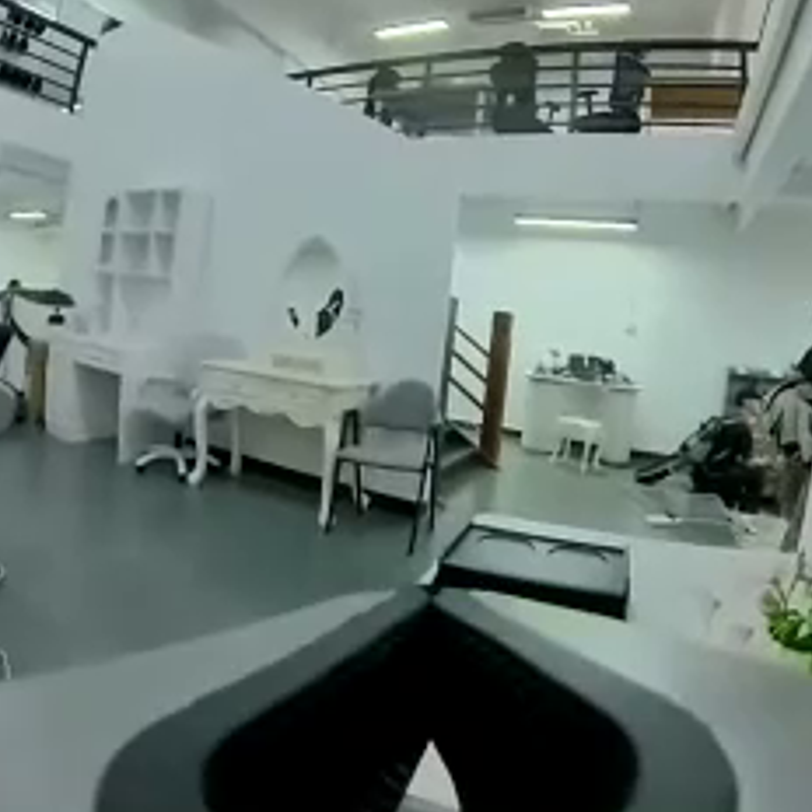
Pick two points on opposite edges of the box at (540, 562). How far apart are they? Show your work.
Physical span ≈ 24.4 cm
Edge pixels: (449, 545), (628, 579)
Apparent span = √((628 − 449)² + (579 − 545)²) = 182 px
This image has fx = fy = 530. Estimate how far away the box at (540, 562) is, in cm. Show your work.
Distance from the camera = focal length × physical span ÷ apparent span = 530 × 24.4 ÷ 182 = 71.1 cm
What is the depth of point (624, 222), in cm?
496.5
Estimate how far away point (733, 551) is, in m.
0.88
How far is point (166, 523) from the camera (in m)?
2.44
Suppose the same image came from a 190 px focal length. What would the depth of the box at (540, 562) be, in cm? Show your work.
Distance from the camera = focal length × physical span ÷ apparent span = 190 × 24.4 ÷ 182 = 25.5 cm
